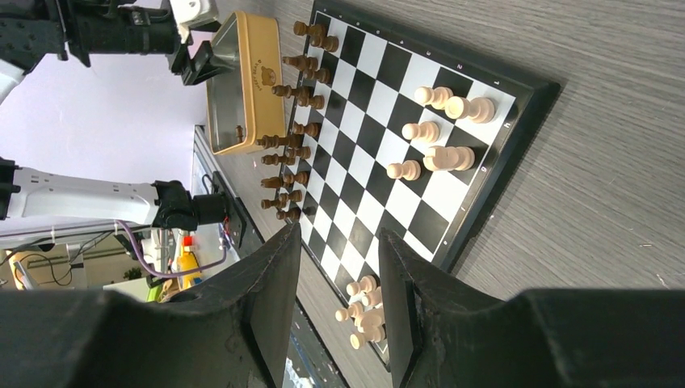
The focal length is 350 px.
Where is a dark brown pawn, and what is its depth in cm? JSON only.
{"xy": [310, 129], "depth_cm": 39.4}
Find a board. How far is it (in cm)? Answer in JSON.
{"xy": [388, 60], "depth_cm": 29.5}
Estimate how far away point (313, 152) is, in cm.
41.0
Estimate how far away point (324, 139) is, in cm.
38.7
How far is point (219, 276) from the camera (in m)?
0.09
